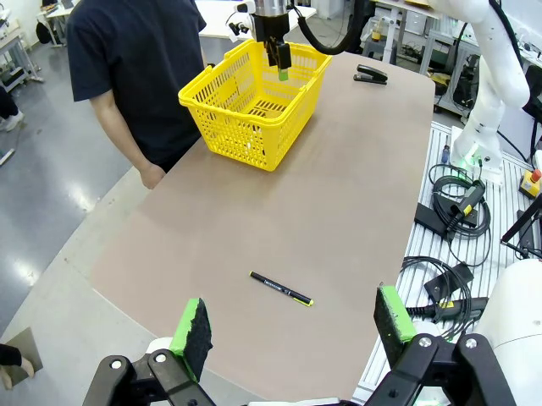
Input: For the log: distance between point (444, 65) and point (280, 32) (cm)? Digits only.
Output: 268.7
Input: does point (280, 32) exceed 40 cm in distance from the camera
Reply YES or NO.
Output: YES
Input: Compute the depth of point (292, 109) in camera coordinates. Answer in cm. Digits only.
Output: 60.2
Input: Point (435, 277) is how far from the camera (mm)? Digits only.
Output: 708
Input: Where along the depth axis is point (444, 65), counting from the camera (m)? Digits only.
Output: 2.444
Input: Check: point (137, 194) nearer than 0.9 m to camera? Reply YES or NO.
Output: NO
